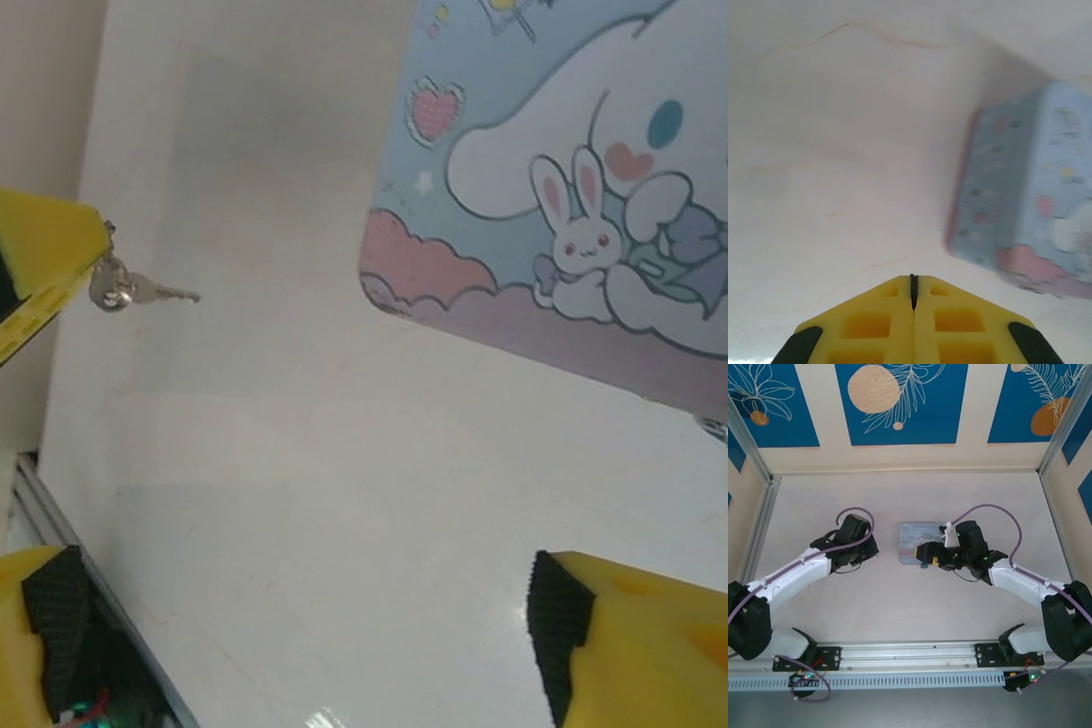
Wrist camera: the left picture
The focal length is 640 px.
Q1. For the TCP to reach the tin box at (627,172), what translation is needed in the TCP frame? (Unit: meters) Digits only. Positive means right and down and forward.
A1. 0.058, -0.049, 0.049

